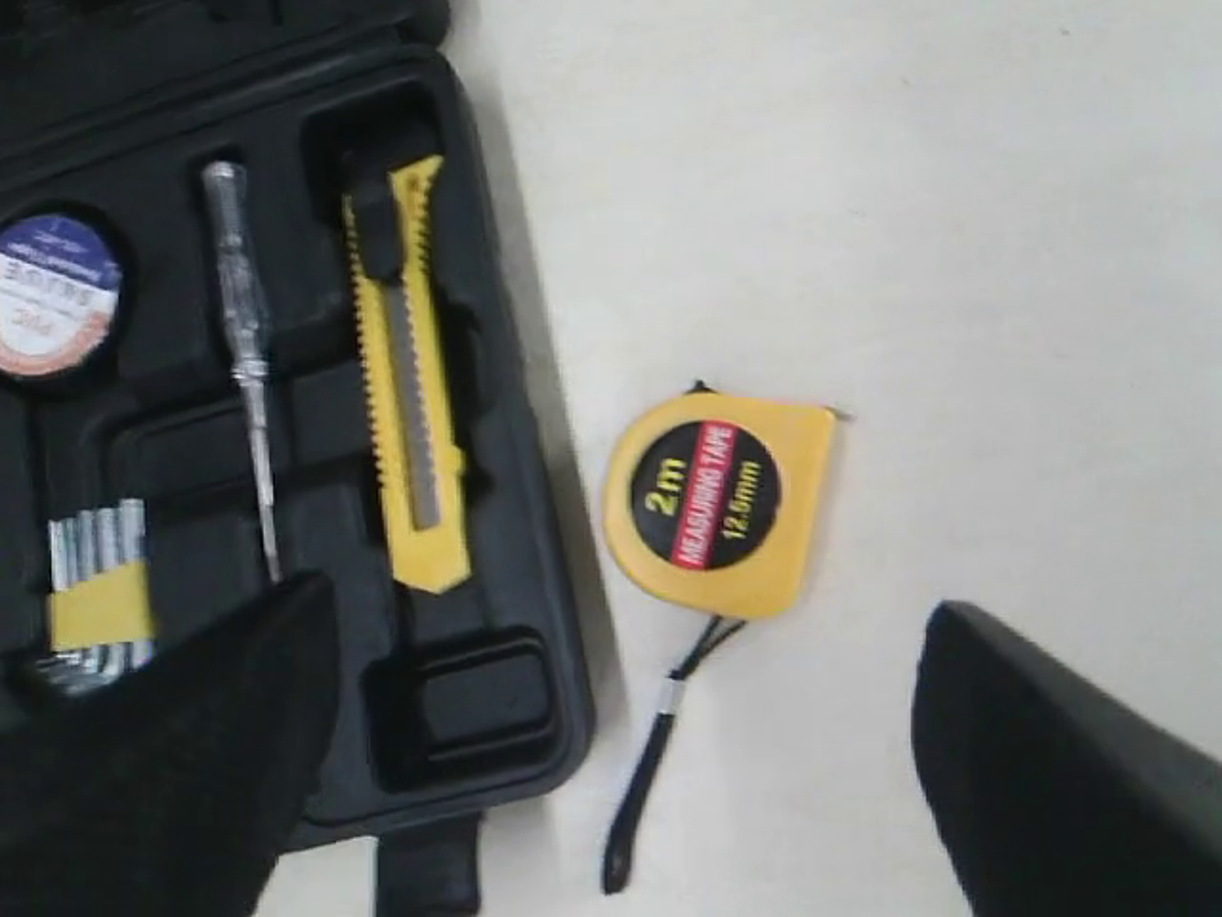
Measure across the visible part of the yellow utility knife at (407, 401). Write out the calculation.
Real size ~ 12.7 cm
Edges: (392, 173), (421, 589)
Size in pixels = sqrt((421 - 392)**2 + (589 - 173)**2) = 417 px
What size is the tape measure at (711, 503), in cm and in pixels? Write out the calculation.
Real size ~ 5.8 cm
Edges: (691, 607), (733, 397)
Size in pixels = sqrt((733 - 691)**2 + (607 - 397)**2) = 214 px
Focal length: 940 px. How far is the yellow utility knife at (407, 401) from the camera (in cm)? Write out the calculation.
Distance from the camera = focal length * real size / size in pixels = 940 * 12.7 / 417 = 28.6 cm
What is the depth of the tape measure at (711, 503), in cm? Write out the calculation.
Distance from the camera = focal length * real size / size in pixels = 940 * 5.8 / 214 = 25.5 cm
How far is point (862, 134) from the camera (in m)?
0.28
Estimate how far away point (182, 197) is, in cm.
29.2
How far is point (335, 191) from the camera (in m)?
0.30
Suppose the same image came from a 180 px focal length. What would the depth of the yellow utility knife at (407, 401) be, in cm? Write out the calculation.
Distance from the camera = focal length * real size / size in pixels = 180 * 12.7 / 417 = 5.5 cm
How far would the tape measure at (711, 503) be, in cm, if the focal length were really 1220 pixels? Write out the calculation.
Distance from the camera = focal length * real size / size in pixels = 1220 * 5.8 / 214 = 33.1 cm
